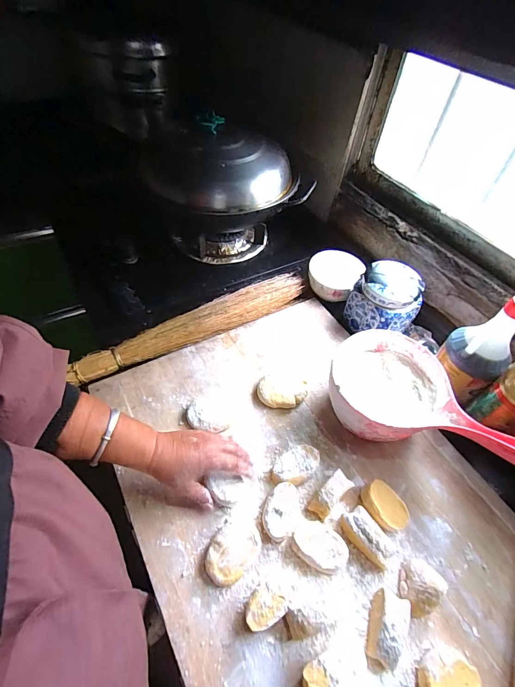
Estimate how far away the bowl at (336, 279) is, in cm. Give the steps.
Endpoints: (307, 269), (366, 269)
Actual size ~ 11.8 cm
Apparent size = 366 - 307 = 59 px
Focal length ~ 350 px
Distance = focal length * actual size / apparent size = 350 * 11.8 / 59 = 70.0 cm
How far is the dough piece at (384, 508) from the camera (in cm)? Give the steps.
Endpoints: (366, 484), (404, 528)
Actual size ~ 7.4 cm
Apparent size = sqrt((404 - 366)**2 + (528 - 484)**2) = 58 px
Distance = focal length * actual size / apparent size = 350 * 7.4 / 58 = 44.7 cm
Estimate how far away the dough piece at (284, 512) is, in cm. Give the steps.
Endpoints: (295, 487), (268, 537)
Actual size ~ 7.1 cm
Apparent size = sqrt((295 - 268)**2 + (537 - 487)**2) = 57 px
Distance = focal length * actual size / apparent size = 350 * 7.1 / 57 = 43.6 cm
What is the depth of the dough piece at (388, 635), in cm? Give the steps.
Endpoints: (393, 592), (382, 667)
Actual size ~ 7.9 cm
Apparent size = sqrt((393 - 382)**2 + (667 - 592)**2) = 76 px
Distance = focal length * actual size / apparent size = 350 * 7.9 / 76 = 36.4 cm
